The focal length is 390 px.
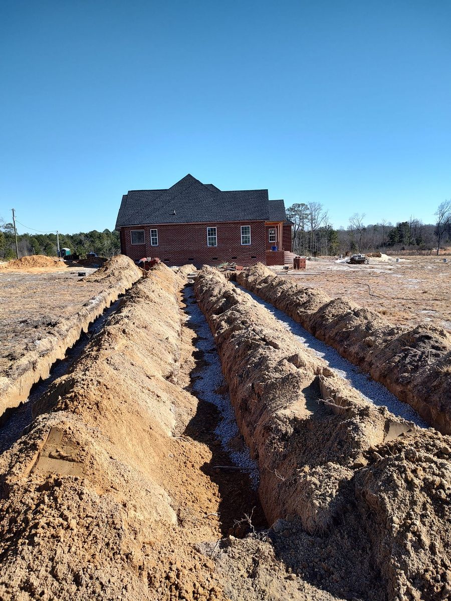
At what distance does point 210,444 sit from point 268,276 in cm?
1458

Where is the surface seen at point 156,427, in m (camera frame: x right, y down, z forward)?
(-0.87, 1.58, 4.92)

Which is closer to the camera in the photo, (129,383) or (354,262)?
(129,383)

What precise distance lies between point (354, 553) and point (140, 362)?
176 inches

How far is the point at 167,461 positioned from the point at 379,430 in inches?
91.4

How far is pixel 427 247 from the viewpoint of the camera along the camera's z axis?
55.0 metres

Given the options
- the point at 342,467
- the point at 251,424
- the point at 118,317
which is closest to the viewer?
the point at 342,467

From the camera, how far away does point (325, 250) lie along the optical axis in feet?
188

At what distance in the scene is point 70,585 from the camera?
2402 millimetres

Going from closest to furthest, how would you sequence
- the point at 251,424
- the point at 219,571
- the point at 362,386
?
the point at 219,571
the point at 251,424
the point at 362,386

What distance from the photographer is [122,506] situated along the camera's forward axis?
10.1ft

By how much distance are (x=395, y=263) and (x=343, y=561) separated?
34.6m

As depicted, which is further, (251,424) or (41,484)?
(251,424)

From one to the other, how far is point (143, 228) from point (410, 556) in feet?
89.8

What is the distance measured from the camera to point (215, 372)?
7855 millimetres

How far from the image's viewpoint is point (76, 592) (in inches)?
93.7

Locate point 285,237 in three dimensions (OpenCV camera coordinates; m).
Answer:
(5.97, -6.27, 39.31)

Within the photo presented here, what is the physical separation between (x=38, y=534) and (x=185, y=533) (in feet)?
3.82

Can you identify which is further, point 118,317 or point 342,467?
point 118,317

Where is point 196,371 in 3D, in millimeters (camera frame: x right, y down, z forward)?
(-581, 1439, 7949)

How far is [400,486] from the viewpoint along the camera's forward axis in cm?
293

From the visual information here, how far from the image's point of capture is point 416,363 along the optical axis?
658cm

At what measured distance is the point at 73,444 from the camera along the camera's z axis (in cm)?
352
